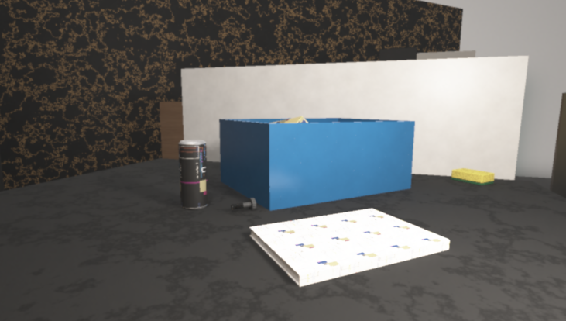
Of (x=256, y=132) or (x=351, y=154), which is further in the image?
(x=351, y=154)

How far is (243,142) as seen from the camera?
747 mm

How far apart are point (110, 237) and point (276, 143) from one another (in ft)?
1.057

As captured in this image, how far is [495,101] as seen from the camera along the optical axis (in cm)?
109.4

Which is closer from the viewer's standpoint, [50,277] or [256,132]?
[50,277]

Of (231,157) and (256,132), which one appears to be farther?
(231,157)

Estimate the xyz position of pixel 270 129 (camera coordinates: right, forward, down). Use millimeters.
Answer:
(-23, 629, -59)

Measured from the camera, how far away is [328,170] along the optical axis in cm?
70.9

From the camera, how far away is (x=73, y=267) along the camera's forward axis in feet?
1.360

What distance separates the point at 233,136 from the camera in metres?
0.800

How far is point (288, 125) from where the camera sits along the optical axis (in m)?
0.646

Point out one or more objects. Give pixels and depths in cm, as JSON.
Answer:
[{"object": "book", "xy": [343, 244], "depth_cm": 45.5}, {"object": "can", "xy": [193, 174], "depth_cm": 64.1}, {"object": "sponge", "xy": [472, 176], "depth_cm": 89.7}]

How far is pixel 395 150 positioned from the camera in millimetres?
798

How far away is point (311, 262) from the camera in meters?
0.402

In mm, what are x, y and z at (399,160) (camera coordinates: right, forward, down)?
(283, 809, -1)

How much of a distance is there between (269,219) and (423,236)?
0.255 m

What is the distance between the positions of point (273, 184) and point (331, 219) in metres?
0.145

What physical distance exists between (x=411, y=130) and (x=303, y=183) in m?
0.328
